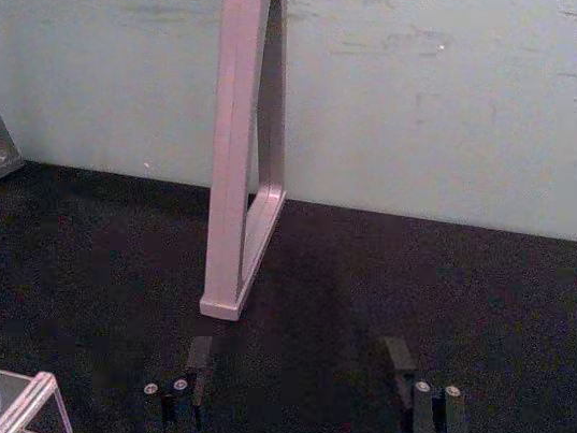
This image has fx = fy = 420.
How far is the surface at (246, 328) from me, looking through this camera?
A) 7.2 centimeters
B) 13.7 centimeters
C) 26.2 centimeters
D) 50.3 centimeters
C)
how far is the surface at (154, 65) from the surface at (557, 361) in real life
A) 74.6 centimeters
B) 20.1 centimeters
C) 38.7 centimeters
C)
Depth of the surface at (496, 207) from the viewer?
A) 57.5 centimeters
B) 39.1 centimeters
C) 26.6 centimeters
B)
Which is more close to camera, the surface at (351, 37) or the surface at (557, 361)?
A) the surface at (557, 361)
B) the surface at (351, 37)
A)
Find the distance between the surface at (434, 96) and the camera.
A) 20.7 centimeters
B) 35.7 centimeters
B)
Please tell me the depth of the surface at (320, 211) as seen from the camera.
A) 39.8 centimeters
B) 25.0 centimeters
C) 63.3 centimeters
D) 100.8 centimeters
A)
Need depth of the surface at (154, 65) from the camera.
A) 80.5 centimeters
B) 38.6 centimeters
B)
